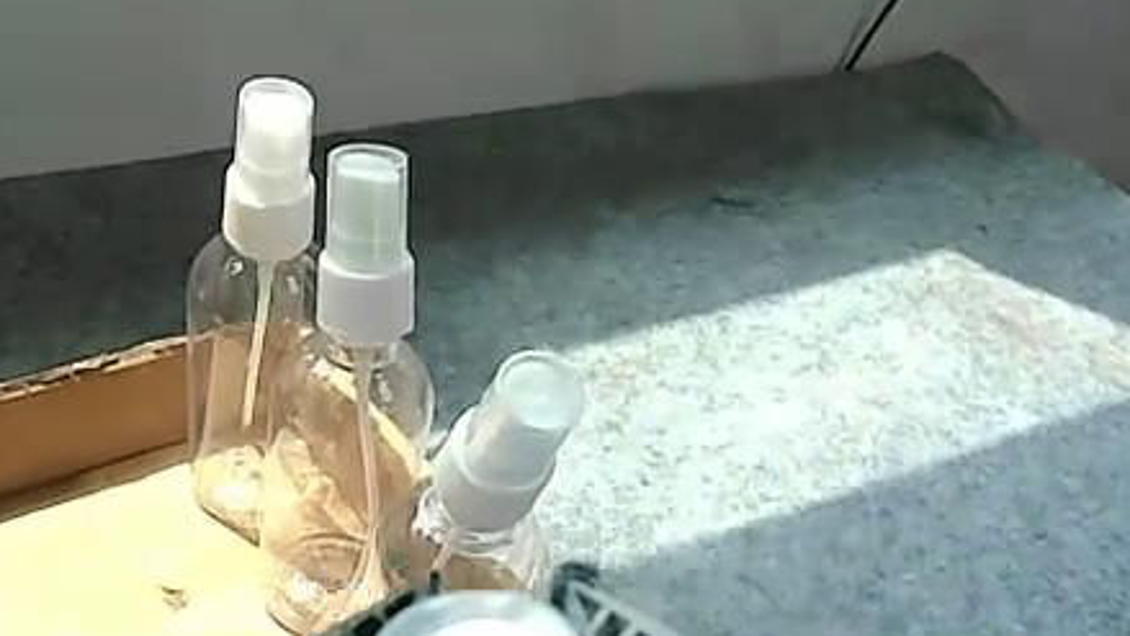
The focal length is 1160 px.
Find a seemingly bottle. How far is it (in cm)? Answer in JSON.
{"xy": [351, 418], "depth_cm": 29.3}
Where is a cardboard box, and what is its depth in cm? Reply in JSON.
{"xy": [37, 611], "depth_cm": 32.3}
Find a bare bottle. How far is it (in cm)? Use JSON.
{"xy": [248, 276], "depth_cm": 30.3}
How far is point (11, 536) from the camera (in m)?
0.339
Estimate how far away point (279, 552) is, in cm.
34.7
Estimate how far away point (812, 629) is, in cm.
37.2
